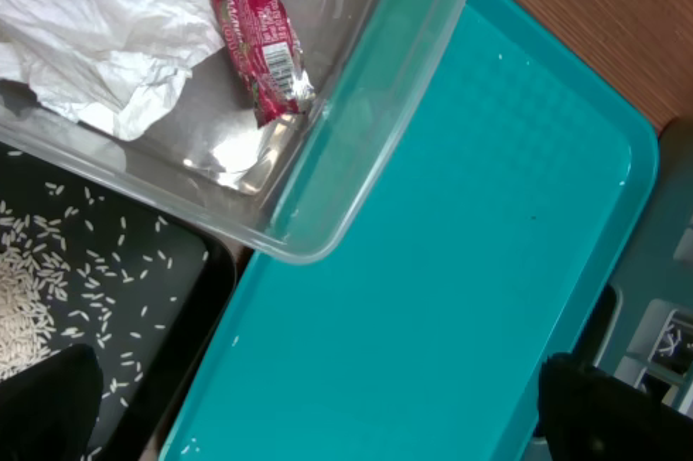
Which is nearer the gripper, the teal tray at [434, 263] or the tub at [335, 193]?
Answer: the tub
Where does the napkin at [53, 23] sit laterally compared with the fingertips, in centimetres? A rough figure will do.
Answer: 11 cm to the left
how much to nudge the hand left or right for the black tray at [173, 277]
In centimetres, please. A rough figure will do.
Answer: 9 cm to the left
what's the in-plane offset to the wrapper from the tool tip's line
In centimetres, please. A rough figure will do.
Answer: 4 cm to the left / 5 cm up
Camera distance of the black tray at [173, 277], in centimetres? A rough figure will do.
Answer: 28 cm
